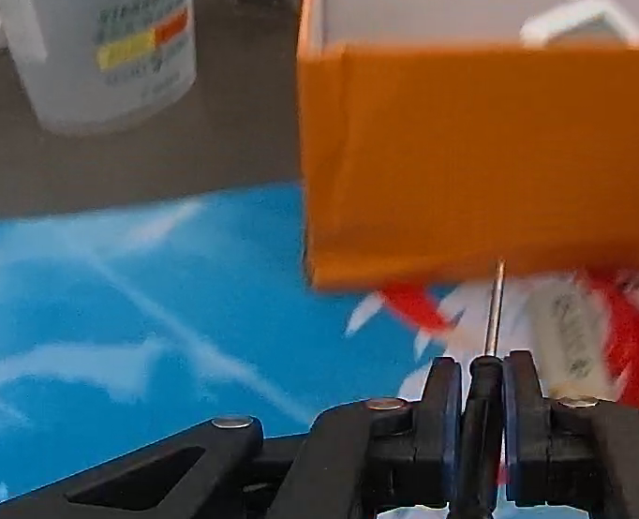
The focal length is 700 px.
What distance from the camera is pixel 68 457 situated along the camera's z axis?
0.228 metres

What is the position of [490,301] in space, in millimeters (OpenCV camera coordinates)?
(65, 16, 262)

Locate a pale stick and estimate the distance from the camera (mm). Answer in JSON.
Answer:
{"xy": [568, 333], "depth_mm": 234}

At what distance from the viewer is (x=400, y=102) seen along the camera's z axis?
0.702 ft

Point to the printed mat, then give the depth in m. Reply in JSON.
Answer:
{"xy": [66, 304], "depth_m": 0.283}

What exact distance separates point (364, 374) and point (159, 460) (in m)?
0.159

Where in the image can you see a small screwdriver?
(497, 316)

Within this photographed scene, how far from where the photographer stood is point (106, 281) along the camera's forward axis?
293 millimetres

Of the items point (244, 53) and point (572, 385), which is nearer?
point (572, 385)

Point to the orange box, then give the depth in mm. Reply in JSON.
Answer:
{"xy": [582, 155], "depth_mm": 220}

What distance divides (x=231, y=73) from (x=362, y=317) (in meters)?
0.223

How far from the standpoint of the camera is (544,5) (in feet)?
1.228

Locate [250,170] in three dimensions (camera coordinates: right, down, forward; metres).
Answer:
(-0.035, -0.043, 0.345)

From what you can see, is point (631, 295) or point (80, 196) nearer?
point (631, 295)

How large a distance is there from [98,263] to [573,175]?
0.202 metres

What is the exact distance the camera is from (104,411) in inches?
9.56

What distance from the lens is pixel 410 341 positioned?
0.830ft

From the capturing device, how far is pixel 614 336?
0.241m

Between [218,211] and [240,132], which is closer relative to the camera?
[218,211]

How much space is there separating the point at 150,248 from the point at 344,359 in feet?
0.353

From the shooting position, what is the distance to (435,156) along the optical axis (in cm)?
22.5
